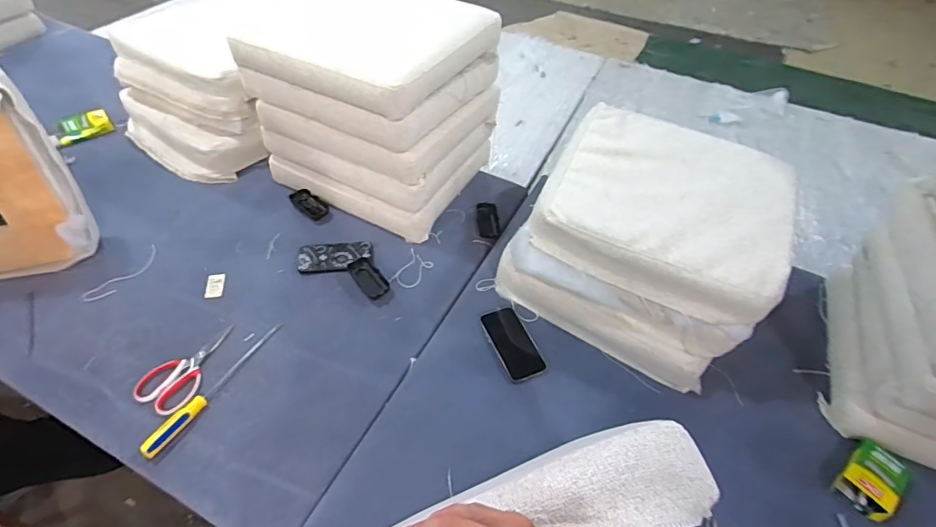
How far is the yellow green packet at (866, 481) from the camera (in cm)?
78.4
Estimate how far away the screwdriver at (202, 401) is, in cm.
86.6
